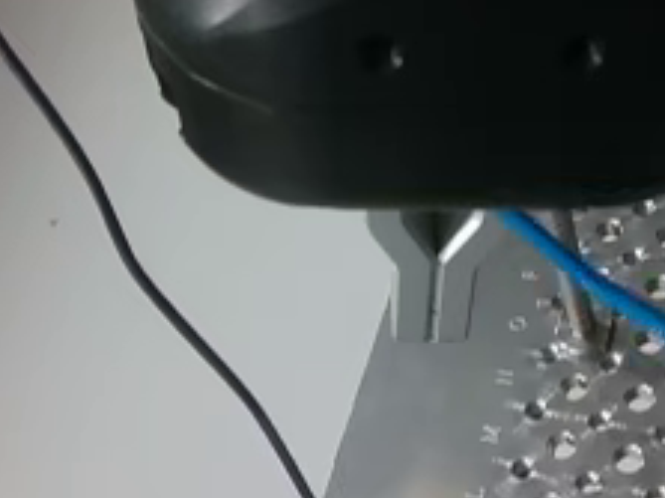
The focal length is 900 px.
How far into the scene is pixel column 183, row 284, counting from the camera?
1.30 metres
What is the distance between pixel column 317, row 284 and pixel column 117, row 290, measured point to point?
0.30 metres
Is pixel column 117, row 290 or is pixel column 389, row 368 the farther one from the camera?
Pixel column 117, row 290
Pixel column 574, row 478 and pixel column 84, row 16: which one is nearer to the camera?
Pixel column 574, row 478
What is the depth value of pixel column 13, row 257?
1.42 metres
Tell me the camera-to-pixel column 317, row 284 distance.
1.23 metres
